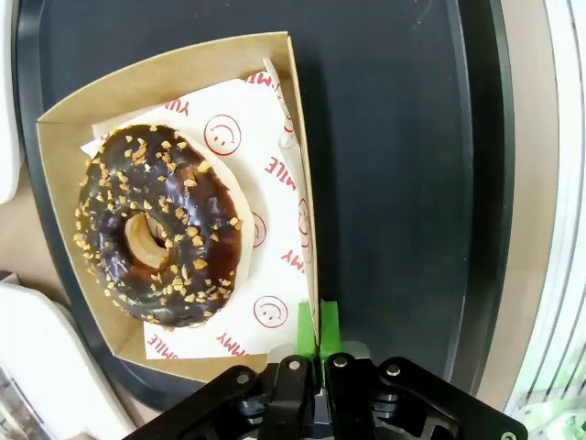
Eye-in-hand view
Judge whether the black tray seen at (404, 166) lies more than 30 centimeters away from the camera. no
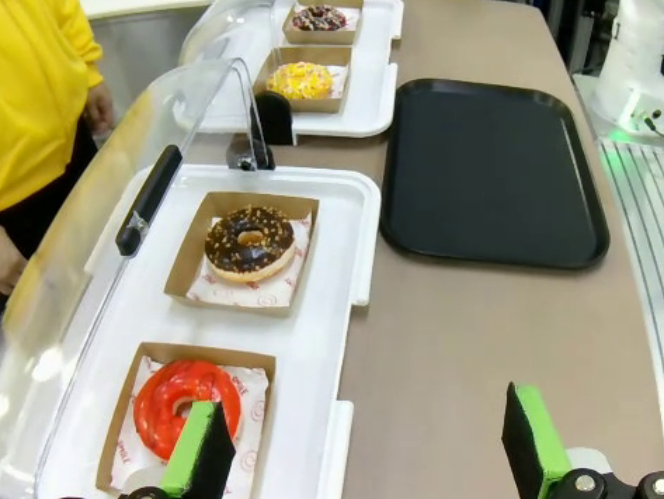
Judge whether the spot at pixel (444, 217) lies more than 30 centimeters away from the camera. yes
